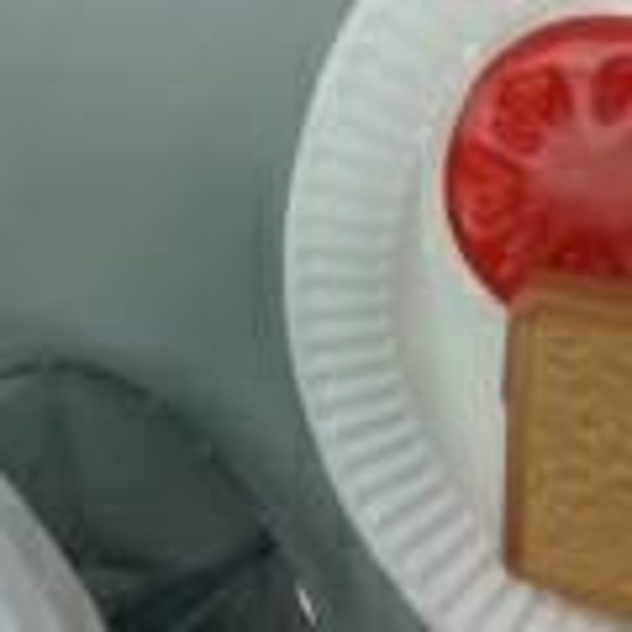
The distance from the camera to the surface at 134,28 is two hundred sixty-seven millimetres.
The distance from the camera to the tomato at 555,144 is one hundred sixty-six millimetres.
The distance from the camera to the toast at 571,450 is one hundred seventy-one millimetres.
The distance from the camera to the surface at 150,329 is two hundred ninety millimetres.
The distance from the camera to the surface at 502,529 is one hundred ninety-two millimetres.
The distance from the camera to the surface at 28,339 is three hundred thirty millimetres.
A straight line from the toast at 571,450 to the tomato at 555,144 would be sixty-four millimetres long.
